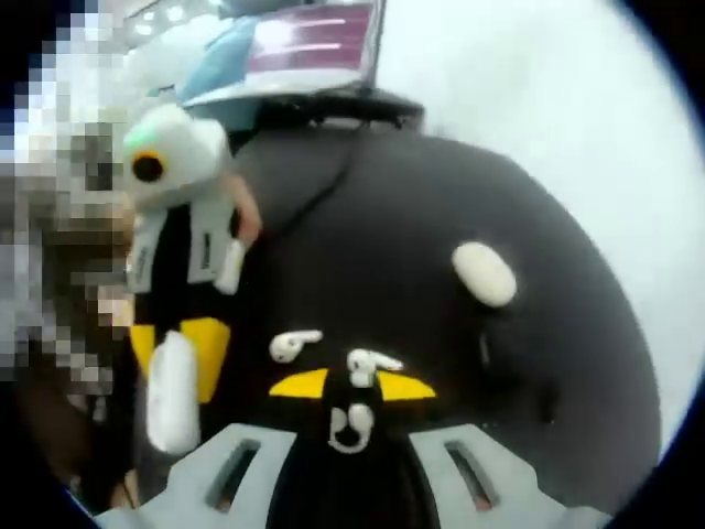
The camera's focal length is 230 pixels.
How far back from the lens is pixel (x=416, y=271)? Use mm. Answer in JSON.
Answer: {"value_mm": 181}
What's the straight distance from pixel (x=359, y=331) over to pixel (x=239, y=217)? Use mm. Answer in JSON.
Answer: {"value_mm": 112}
I'm wondering how far pixel (x=312, y=163) is from pixel (x=317, y=159). Use mm. Answer in JSON.
Answer: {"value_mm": 20}
Is pixel (x=359, y=331) less than 200 millimeters from the camera? Answer in JSON.
Answer: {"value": true}
Depth of pixel (x=212, y=369) from the viewer? Use mm. Answer in JSON.
Answer: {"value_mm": 94}
please estimate depth for pixel (x=239, y=217)
Use mm. Answer in JSON.
Answer: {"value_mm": 147}
